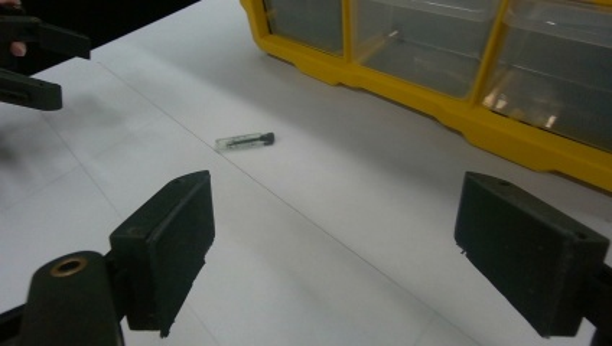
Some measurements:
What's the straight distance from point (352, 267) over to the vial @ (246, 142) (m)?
~0.143m
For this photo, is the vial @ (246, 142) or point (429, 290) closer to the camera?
point (429, 290)
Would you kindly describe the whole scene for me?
A small clear tube with a dark end lies on a white surface marked with thin lines. Behind it is a yellow-framed unit with clear compartments, and two dark gripper jaws reach in from the bottom corners. Part of another dark gripper-like device and some fingers can be seen at the upper left.
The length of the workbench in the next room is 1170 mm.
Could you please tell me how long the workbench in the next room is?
The workbench in the next room is 1170 mm long.
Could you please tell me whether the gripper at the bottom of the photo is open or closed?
The gripper is open, with a gap between its two jaws.
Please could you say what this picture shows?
The picture shows a gripper's view of a small clear tube with a dark end lying on a white surface, near a yellow-framed unit with clear compartments.
